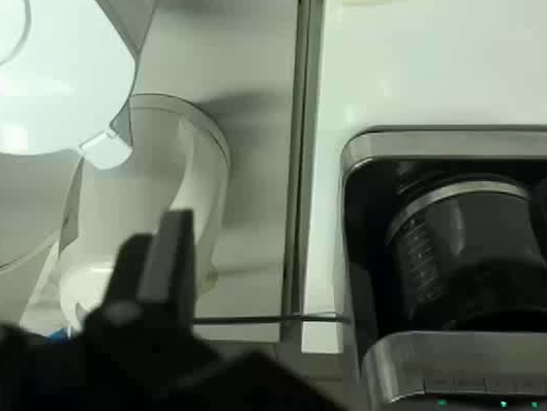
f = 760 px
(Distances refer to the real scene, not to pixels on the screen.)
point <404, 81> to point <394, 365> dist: 10in
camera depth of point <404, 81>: 24in
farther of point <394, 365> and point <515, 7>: Point <515, 7>
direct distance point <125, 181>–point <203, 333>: 14in
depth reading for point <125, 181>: 27in
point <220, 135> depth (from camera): 32in
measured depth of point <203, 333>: 39in
